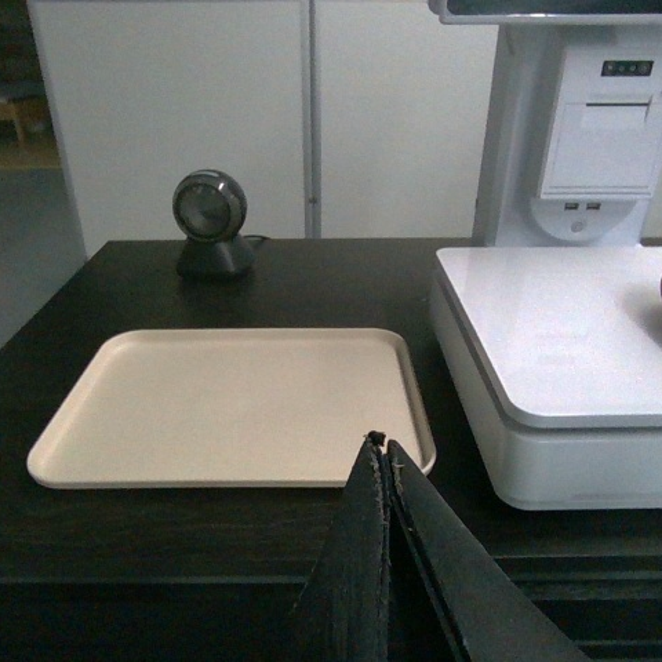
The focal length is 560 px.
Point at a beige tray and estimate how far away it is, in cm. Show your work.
Location: (213, 407)
Endpoints: (59, 409), (422, 406)
Span in pixels = √((422 - 59)² + (409 - 406)²) = 363 px
Actual span ≈ 30.2 cm
Distance from the camera = focal length × actual span / span in pixels = 560 × 30.2 / 363 = 46.6 cm
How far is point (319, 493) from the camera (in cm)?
39.0
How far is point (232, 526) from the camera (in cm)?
36.7
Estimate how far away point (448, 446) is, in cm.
42.5
